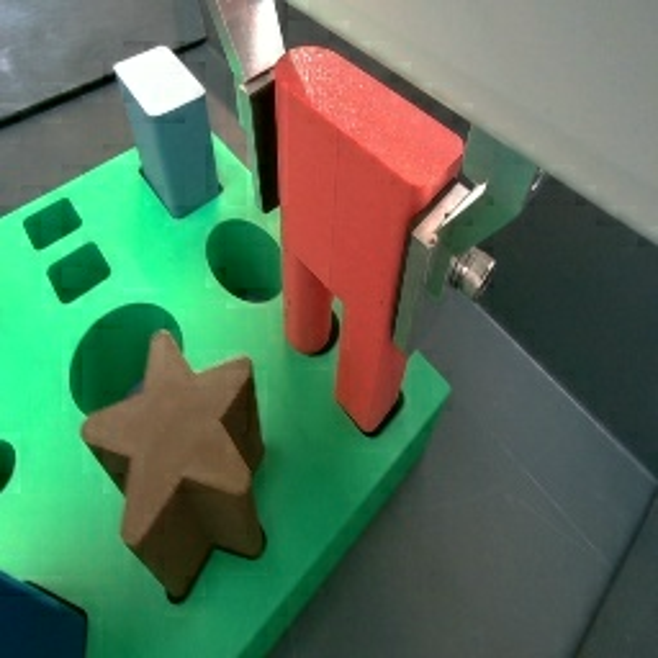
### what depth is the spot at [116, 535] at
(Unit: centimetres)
15.4 cm

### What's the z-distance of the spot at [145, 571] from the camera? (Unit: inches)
5.8 in

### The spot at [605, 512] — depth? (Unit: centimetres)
21.6 cm

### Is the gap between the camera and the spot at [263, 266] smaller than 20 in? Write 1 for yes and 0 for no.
1

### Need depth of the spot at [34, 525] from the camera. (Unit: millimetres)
155 mm

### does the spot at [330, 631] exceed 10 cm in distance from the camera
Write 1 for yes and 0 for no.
1

